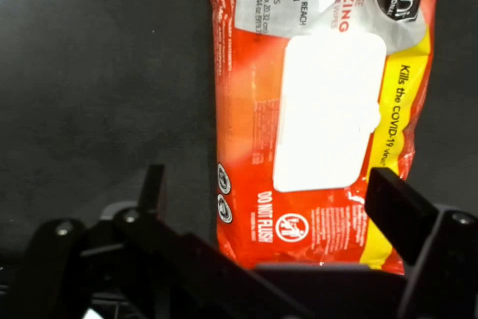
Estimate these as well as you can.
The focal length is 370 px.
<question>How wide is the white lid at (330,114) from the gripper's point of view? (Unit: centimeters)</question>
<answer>roughly 6.5 centimeters</answer>
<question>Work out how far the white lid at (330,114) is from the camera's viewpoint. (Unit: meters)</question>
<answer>roughly 0.233 meters</answer>
